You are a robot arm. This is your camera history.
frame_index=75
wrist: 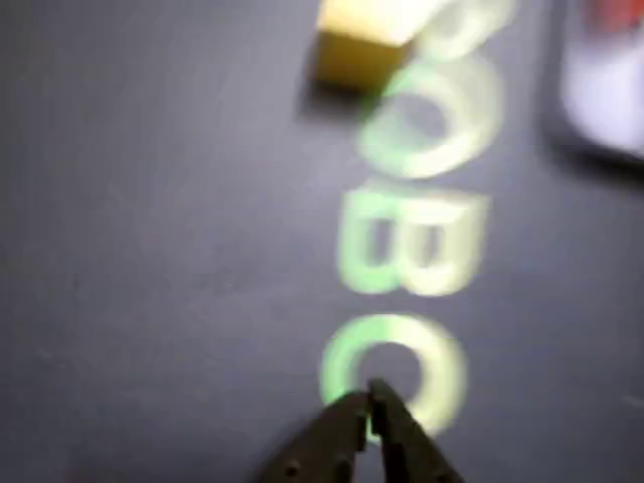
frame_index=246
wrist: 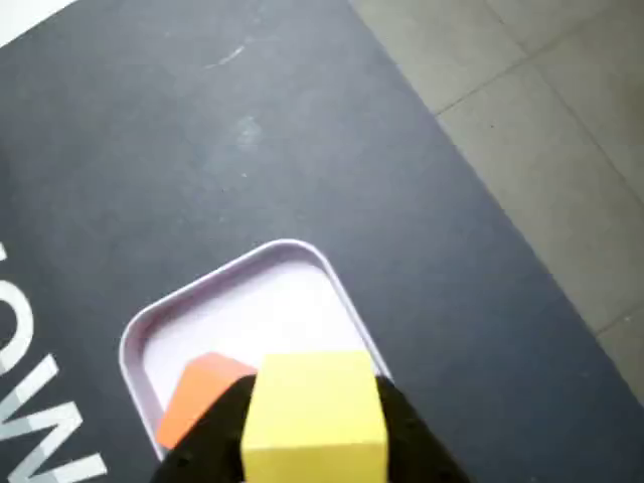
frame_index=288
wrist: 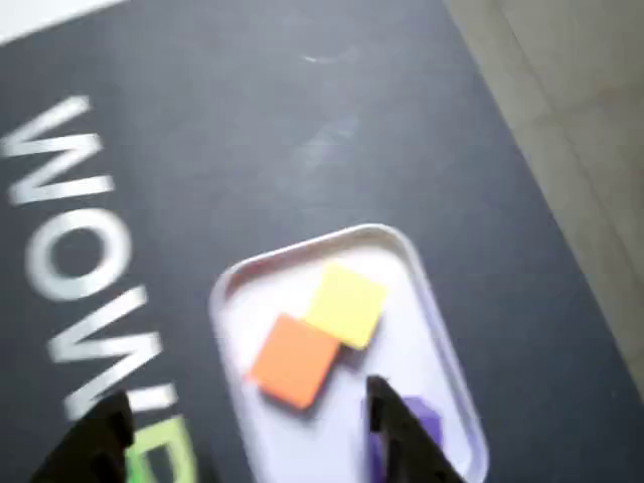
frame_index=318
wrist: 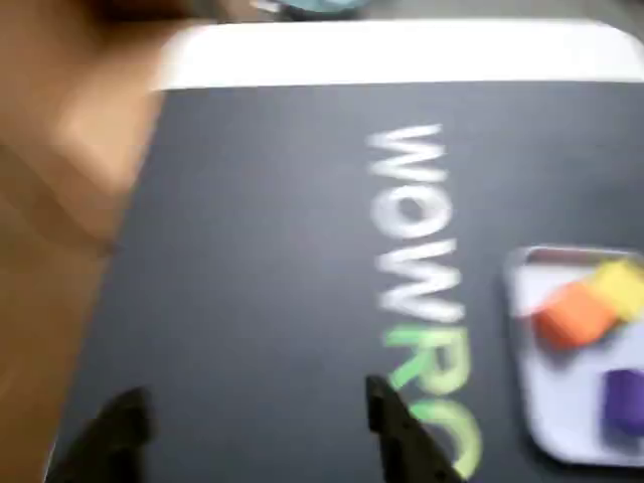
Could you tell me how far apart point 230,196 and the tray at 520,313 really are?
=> Straight-line distance, point 230,196 to the tray at 520,313: 19.5 cm.
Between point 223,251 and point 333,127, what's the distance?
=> The actual distance between point 223,251 and point 333,127 is close to 12.8 cm.
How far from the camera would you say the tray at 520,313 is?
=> The depth at the tray at 520,313 is 20.1 cm.
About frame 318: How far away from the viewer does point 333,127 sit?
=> Along the camera's viewing axis, point 333,127 is 26.8 cm out.
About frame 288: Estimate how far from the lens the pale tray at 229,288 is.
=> The pale tray at 229,288 lies at roughly 14.6 cm from the camera.
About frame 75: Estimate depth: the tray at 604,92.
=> The tray at 604,92 is at a depth of 13.0 cm.
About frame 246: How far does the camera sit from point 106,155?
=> Along the camera's viewing axis, point 106,155 is 14.0 cm out.
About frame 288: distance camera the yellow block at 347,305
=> From where the picture was taken, the yellow block at 347,305 is about 13.3 cm away.
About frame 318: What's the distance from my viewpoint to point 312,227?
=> The distance from the camera to point 312,227 is 23.0 cm.
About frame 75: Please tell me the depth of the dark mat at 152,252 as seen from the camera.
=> The dark mat at 152,252 is at a depth of 10.4 cm.
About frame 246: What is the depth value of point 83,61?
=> The estimated depth of point 83,61 from the camera is 14.4 cm.
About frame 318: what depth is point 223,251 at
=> The camera sees point 223,251 at a depth of 21.8 cm.
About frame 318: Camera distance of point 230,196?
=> The estimated depth of point 230,196 from the camera is 24.0 cm.
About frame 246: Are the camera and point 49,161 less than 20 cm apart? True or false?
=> true
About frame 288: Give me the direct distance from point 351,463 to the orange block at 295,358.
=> A straight line from point 351,463 to the orange block at 295,358 would be 4.8 cm long.
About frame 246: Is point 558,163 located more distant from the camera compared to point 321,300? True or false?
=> true
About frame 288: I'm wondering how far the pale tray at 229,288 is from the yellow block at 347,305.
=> Measured point to point, the yellow block at 347,305 and the pale tray at 229,288 are 5.0 cm apart.
